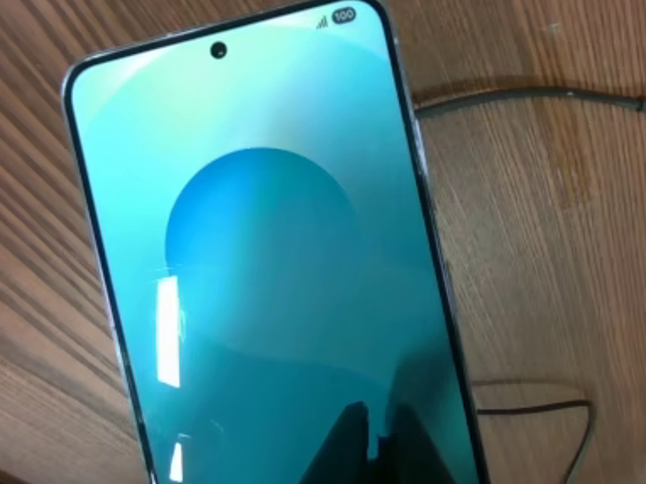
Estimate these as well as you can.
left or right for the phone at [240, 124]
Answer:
left
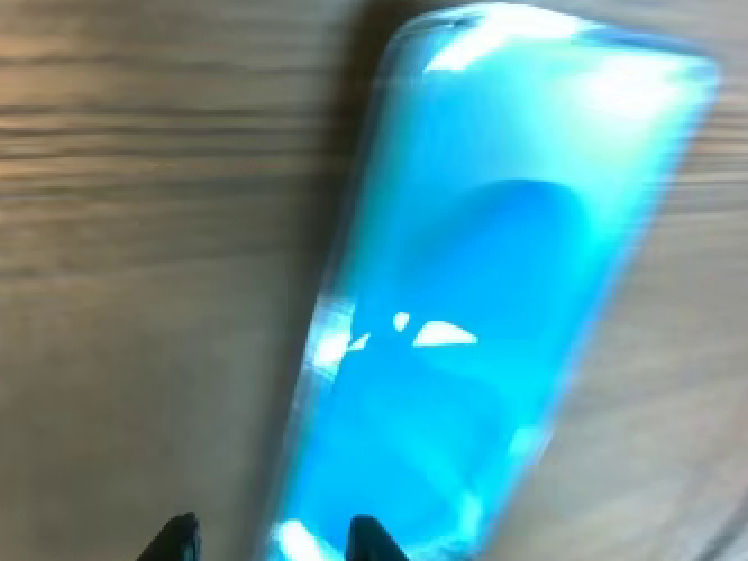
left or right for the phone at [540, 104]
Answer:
right
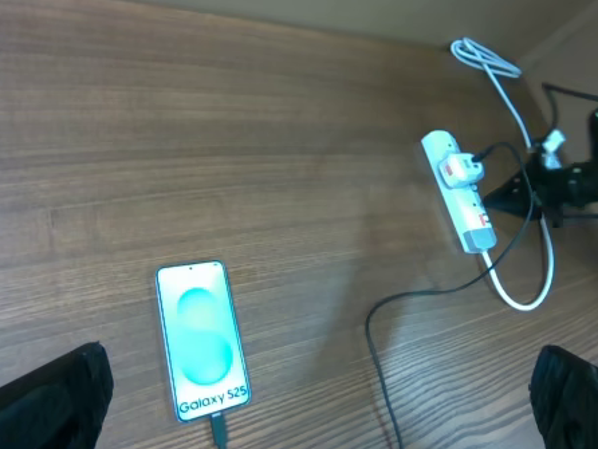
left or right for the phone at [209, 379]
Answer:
left
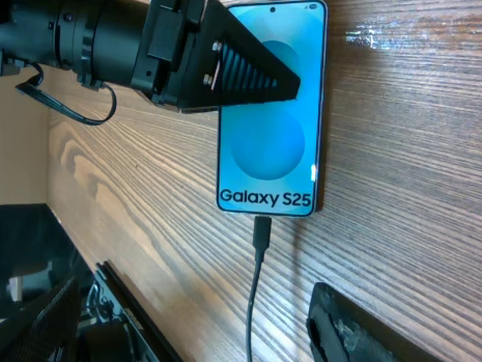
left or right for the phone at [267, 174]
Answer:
right
